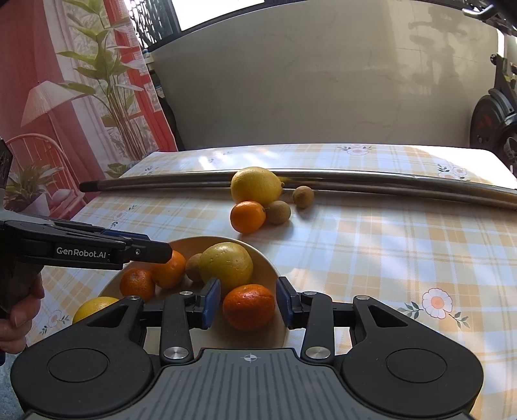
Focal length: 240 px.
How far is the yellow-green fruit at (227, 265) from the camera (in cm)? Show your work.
Physical size ≈ 4.5 cm
Edge pixels: (201, 279), (249, 255)
Size in pixels = √((249 − 201)² + (279 − 255)²) = 54 px
Distance from the camera = focal length × physical size / size in pixels = 240 × 4.5 / 54 = 20.0 cm
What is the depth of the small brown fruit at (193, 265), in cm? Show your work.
Physical size ≈ 2.5 cm
Edge pixels: (193, 255), (193, 281)
Size in pixels = 281 − 255 = 26 px
Distance from the camera = focal length × physical size / size in pixels = 240 × 2.5 / 26 = 23.1 cm
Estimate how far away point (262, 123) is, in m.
1.456
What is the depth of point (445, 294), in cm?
15.1
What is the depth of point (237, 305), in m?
0.138
